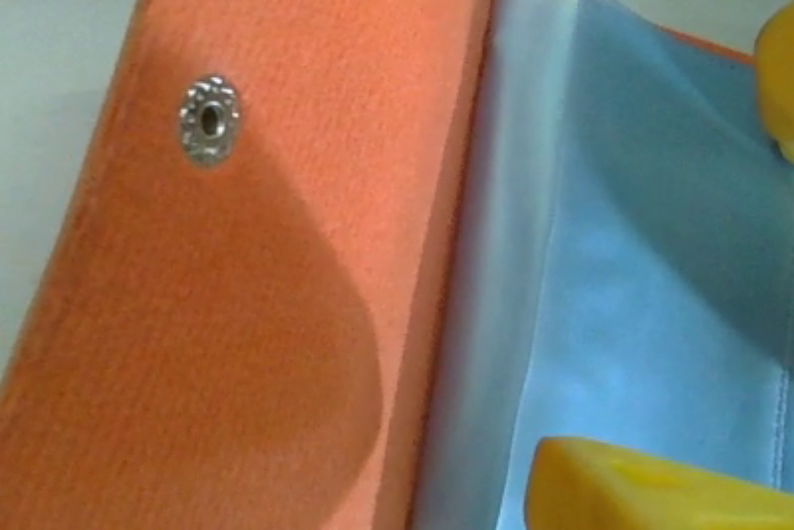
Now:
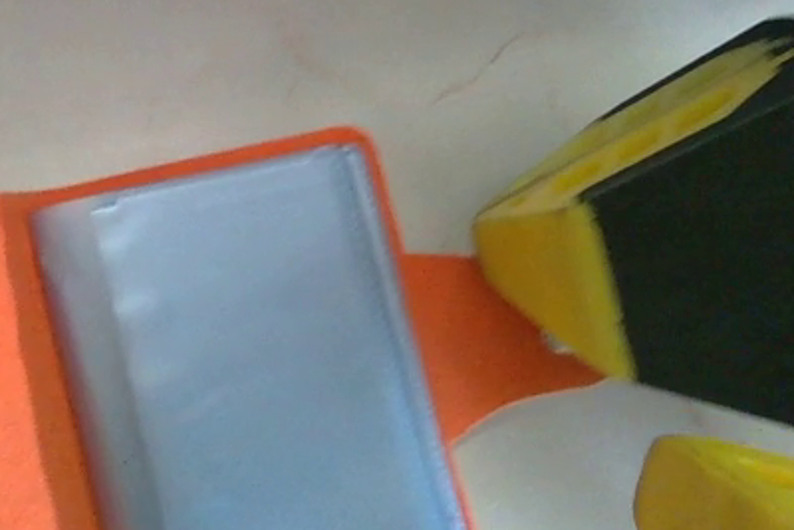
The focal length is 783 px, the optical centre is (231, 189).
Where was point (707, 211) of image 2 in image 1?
out of view
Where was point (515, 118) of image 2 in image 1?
out of view
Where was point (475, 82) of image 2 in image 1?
out of view
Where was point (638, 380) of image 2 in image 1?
moved
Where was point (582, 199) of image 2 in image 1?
moved
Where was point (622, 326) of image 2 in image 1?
out of view
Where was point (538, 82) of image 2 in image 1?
out of view
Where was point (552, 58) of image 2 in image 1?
out of view
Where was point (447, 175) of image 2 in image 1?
out of view
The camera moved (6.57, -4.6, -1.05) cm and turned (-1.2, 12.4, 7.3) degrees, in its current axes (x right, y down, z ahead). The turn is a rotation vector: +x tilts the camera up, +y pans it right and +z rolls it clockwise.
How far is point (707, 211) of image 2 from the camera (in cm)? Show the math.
Match in image 1: out of view, so can't triangulate
Depth by eye ≈ 11.9 cm
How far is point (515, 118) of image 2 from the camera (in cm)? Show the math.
Match in image 1: out of view, so can't triangulate
Depth by eye ≈ 20.3 cm
